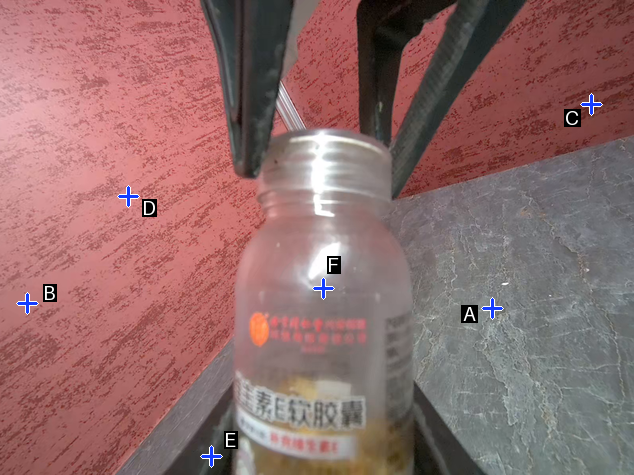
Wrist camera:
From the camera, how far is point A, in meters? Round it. ~0.26m
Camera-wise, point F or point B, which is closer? Point F
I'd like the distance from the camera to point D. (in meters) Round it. ~0.45m
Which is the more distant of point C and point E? Point C
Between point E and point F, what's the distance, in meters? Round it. ~0.05m
